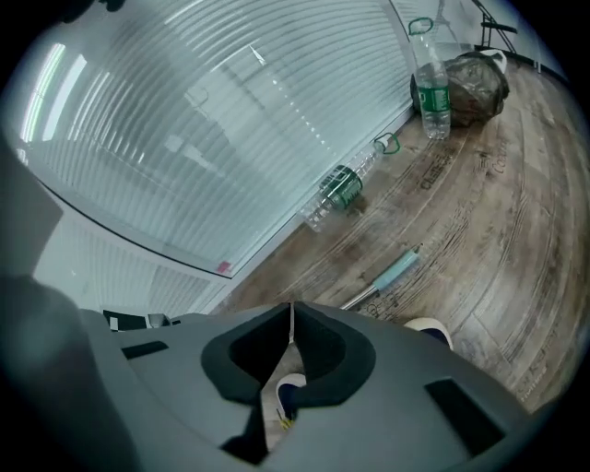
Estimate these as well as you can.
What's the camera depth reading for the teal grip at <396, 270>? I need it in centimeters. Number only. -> 22.4
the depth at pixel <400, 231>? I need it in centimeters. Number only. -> 26.3
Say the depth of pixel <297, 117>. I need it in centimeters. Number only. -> 27.9
